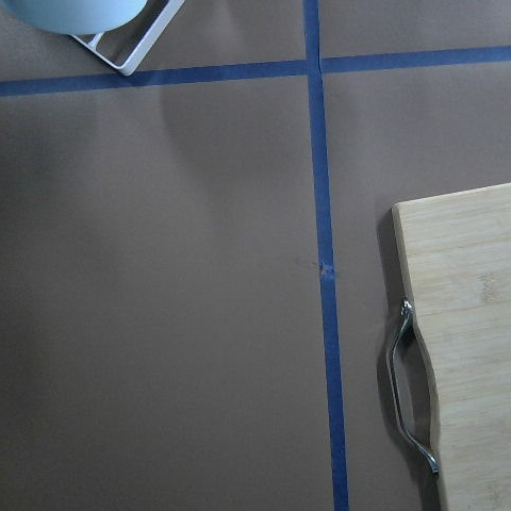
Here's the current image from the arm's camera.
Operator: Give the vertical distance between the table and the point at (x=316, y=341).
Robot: 0.0 cm.
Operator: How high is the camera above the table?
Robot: 32.1 cm.
